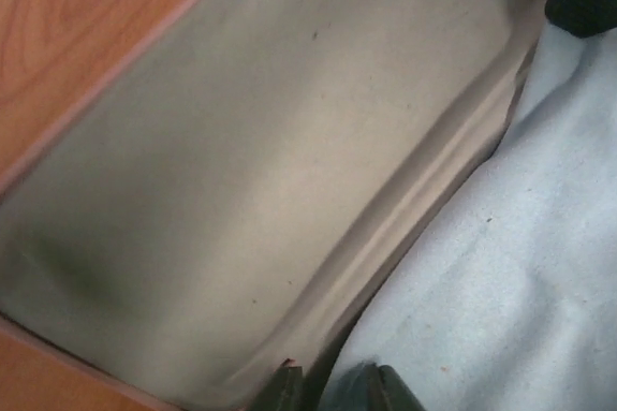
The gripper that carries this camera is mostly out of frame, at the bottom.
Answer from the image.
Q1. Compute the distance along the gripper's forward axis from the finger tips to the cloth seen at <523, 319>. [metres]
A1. about 0.006 metres

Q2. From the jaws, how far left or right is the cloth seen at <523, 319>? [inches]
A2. 1.7 inches right

